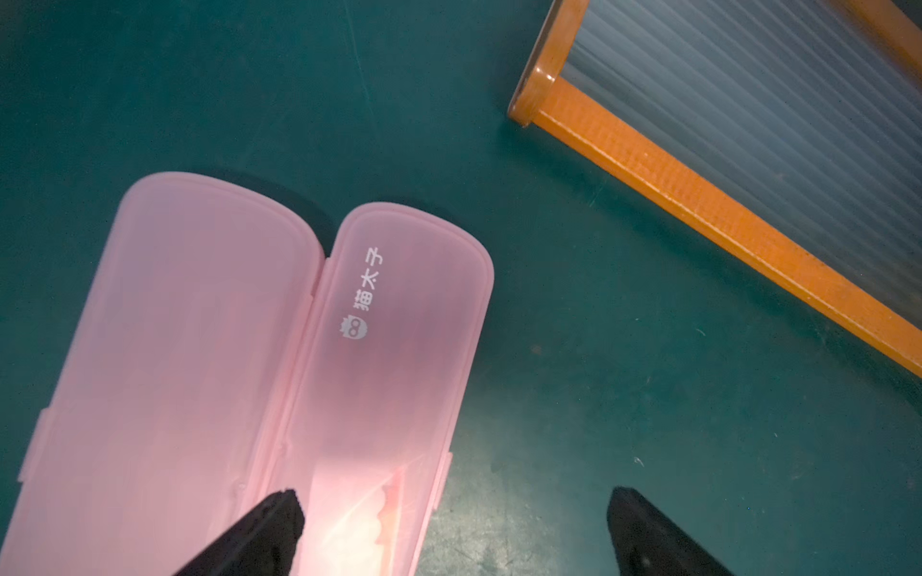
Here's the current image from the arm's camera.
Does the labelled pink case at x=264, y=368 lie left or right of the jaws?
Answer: left
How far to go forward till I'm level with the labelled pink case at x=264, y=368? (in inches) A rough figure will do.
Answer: 2 inches
